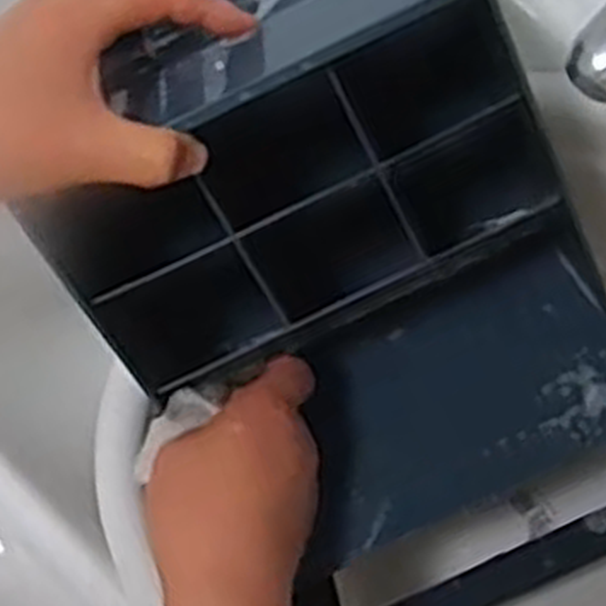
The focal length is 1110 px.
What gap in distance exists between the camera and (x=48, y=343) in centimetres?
52.1

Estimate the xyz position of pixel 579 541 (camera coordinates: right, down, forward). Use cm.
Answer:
(11.5, 9.8, 46.5)

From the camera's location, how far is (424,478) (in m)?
0.442

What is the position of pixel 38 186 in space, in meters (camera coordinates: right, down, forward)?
(-0.086, -0.038, 0.360)

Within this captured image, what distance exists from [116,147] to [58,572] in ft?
0.632

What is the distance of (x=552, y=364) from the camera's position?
0.454 m

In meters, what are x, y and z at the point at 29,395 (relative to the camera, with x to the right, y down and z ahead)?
(-0.123, 0.041, 0.506)

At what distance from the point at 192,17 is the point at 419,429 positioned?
192 millimetres

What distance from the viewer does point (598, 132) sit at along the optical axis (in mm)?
514

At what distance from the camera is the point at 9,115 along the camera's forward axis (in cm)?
35.0

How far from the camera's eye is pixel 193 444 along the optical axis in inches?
16.05

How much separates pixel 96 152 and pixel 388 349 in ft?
0.637

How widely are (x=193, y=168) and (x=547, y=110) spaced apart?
21.1 cm

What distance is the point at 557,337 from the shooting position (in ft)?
1.521

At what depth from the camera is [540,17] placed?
0.497 metres

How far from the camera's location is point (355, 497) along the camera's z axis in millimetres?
451
